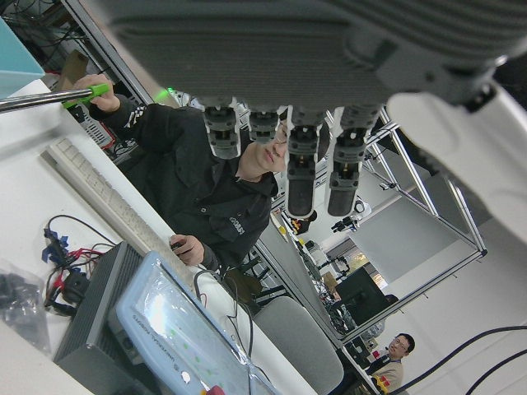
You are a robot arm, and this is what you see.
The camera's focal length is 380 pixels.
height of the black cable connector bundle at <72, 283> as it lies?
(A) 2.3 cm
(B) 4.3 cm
A

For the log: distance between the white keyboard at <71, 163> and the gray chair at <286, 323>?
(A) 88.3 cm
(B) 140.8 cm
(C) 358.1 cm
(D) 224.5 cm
A

